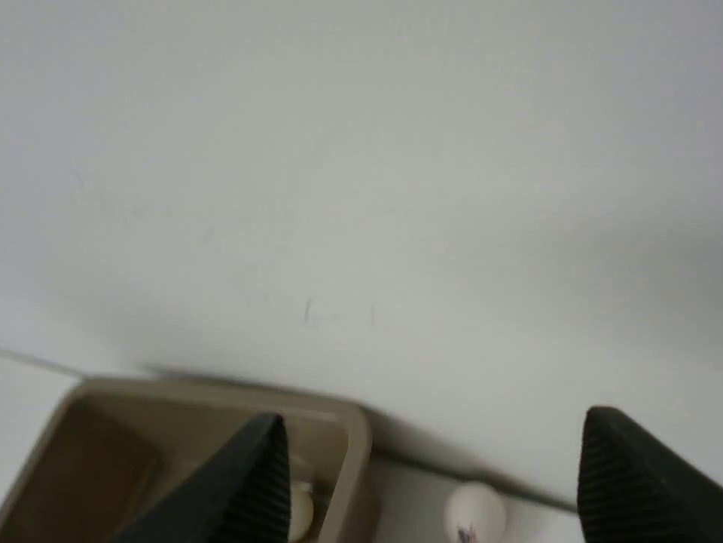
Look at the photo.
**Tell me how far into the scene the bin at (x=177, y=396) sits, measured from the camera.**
About 502 mm.

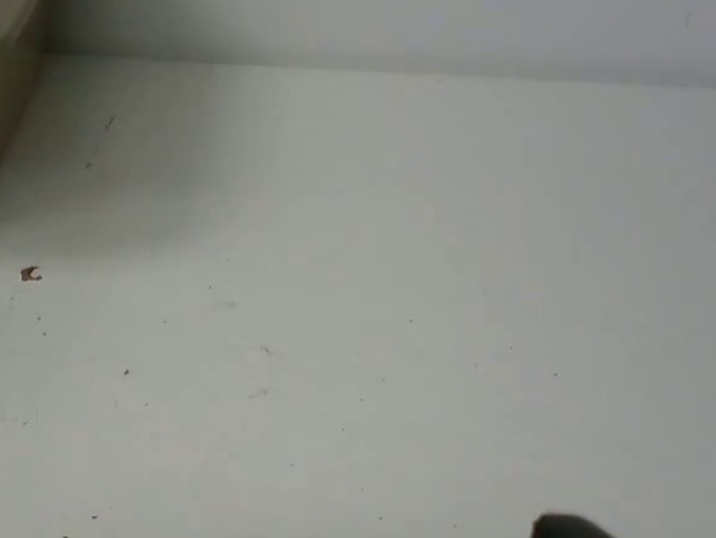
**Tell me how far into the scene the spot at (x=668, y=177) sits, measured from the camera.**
About 502 mm.

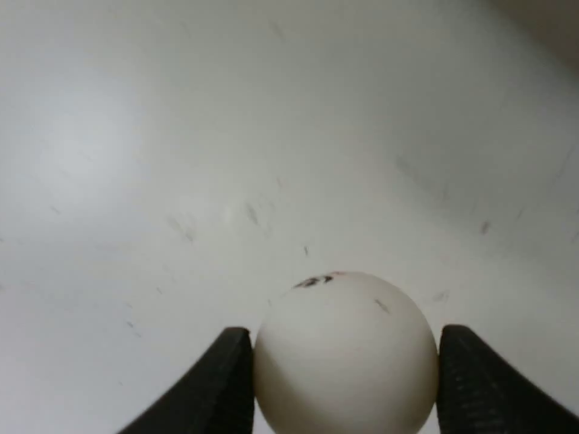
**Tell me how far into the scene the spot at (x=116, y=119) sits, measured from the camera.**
About 199 mm.

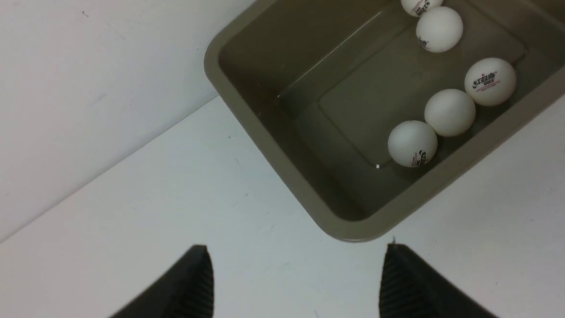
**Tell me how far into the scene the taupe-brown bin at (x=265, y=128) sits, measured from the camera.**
About 324 mm.

